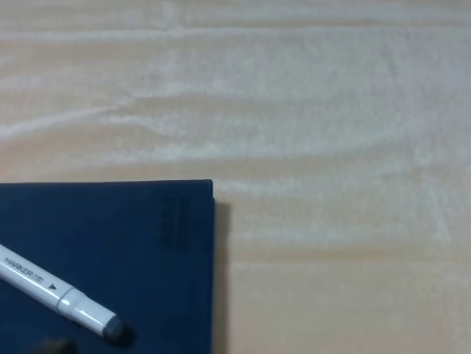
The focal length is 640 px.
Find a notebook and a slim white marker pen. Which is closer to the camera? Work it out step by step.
Notebook: at (131, 243), depth ~ 40.8 cm
Slim white marker pen: at (57, 294), depth ~ 36.4 cm
Comparison: 36.4 < 40.8
Closer: slim white marker pen
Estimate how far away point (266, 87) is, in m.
0.535
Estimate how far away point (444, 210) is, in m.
0.463
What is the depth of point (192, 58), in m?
0.552
